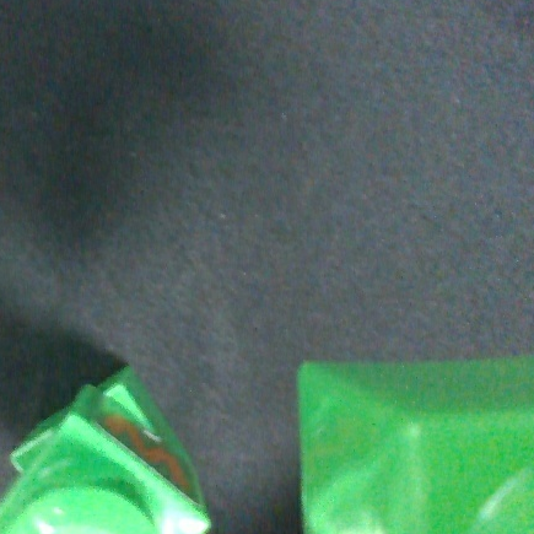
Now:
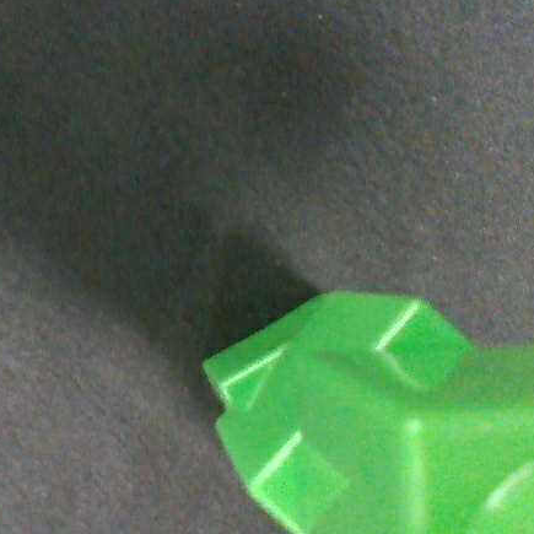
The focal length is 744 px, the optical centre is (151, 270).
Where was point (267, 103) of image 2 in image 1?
[95, 222]
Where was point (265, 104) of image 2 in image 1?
[94, 223]
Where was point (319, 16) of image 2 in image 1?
[132, 152]
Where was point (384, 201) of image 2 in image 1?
[191, 296]
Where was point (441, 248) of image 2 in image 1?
[236, 331]
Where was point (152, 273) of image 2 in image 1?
[11, 361]
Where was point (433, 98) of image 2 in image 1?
[225, 214]
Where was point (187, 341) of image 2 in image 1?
[41, 414]
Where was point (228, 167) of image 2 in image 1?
[68, 274]
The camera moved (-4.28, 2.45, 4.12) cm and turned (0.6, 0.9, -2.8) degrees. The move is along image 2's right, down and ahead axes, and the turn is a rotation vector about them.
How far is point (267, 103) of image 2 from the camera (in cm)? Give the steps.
Same point in image 1: (95, 222)
Lens distortion: small
Corrected for the turn = (95, 222) rotated by (-0.6, -0.9, 2.8) degrees = (86, 227)
Shift in x = 86 − 267 = -181 px
Pixels from centre = 86 − 151 = -65 px
Depth = (focal length × move right − pixels from centre × move ahead) ÷ shift = (744 × (-4.28) − (-65) × 4.12) ÷ (-181) = (-3184.32 − (-267.8)) ÷ (-181) = -2916.52 ÷ (-181) = 16.1 cm
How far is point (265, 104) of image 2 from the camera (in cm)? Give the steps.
Same point in image 1: (94, 223)
Lens distortion: small
Corrected for the turn = (94, 223) rotated by (-0.6, -0.9, 2.8) degrees = (84, 228)
Shift in x = 84 − 265 = -181 px
Pixels from centre = 84 − 151 = -67 px
Depth = (focal length × move right − pixels from centre × move ahead) ÷ shift = (744 × (-4.28) − (-67) × 4.12) ÷ (-181) = (-3184.32 − (-276.04)) ÷ (-181) = -2908.28 ÷ (-181) = 16.1 cm
